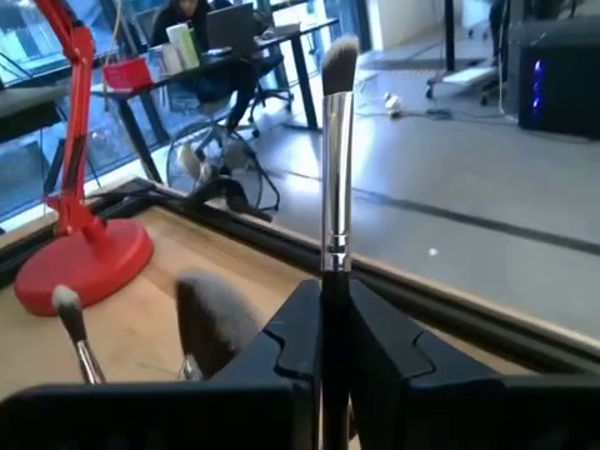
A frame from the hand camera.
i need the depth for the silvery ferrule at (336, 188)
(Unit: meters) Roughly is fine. 0.1 m
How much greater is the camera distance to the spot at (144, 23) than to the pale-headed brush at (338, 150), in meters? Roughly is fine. 2.8 m
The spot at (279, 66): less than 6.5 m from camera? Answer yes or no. Yes
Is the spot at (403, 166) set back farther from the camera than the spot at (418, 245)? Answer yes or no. Yes
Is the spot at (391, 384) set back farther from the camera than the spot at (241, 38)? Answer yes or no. No
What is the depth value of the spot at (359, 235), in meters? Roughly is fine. 1.8 m
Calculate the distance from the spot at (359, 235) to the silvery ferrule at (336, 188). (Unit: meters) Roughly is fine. 1.8 m
